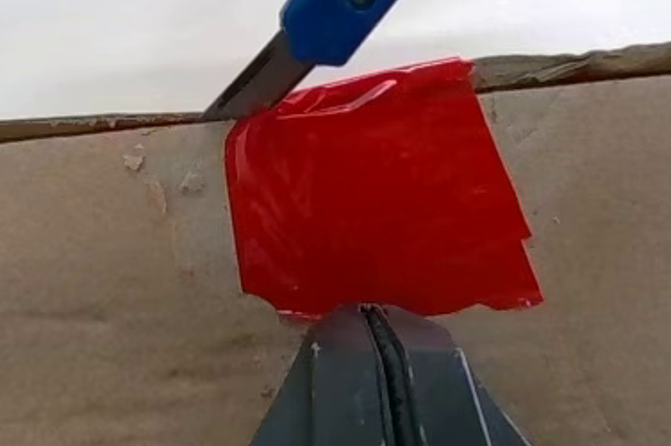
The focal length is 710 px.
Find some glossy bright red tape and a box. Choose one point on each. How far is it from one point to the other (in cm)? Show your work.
Glossy bright red tape: pixel (375, 195), depth ≈ 11.3 cm
Box: pixel (81, 371), depth ≈ 10.0 cm
Difference across the image ≈ 5.0 cm
Depth difference = 11.3 − 10.0 = 1.3 cm
Straight-line distance = √(difference across the image² + depth difference²) = √(5.0² + 1.3²) = 5.2 cm
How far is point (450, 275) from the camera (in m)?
0.106
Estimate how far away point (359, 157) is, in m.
0.116
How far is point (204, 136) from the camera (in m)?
0.121
